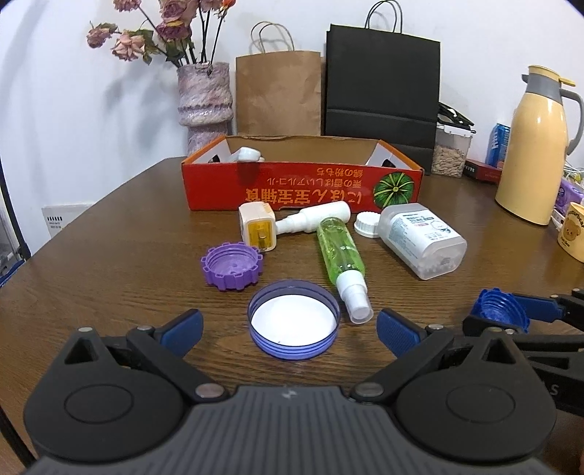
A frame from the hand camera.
1. depth check: the purple notched cap near [231, 266] vs the white bottle near [313, 217], which is farther
The white bottle
2. please estimate depth for the red cardboard box near [302, 186]
13.4 in
3. how far away is the small white cap near [368, 224] from the white bottle near [313, 217]
2.5 in
4. What's the camera's distance to the shallow round lid near [294, 320]?
7.5 in
5. What's the camera depth reading for the cream charger plug near [257, 230]?
10.4 in
6. The wooden table near [109, 238] is how far from the camera?
12.0 in
